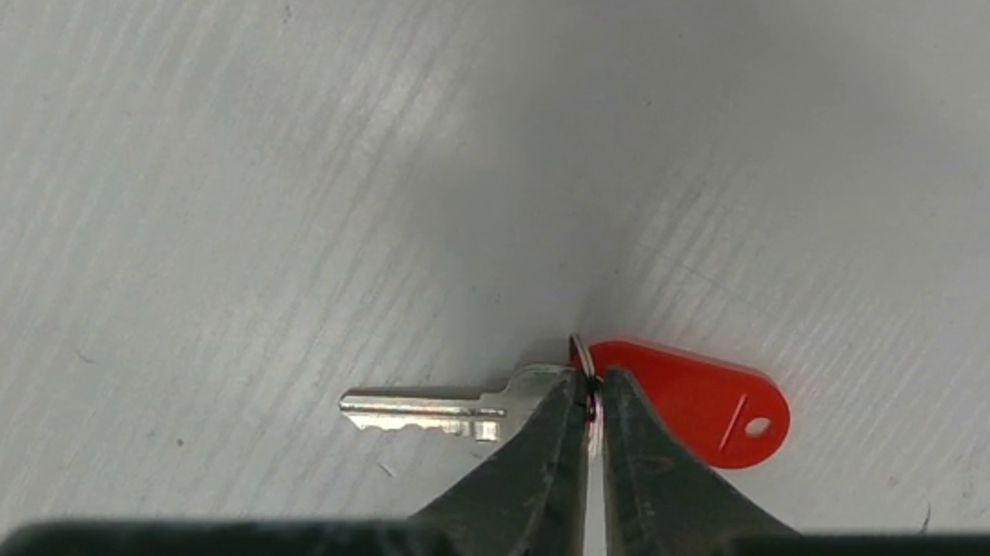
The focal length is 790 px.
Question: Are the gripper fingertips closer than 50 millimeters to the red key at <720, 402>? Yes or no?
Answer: Yes.

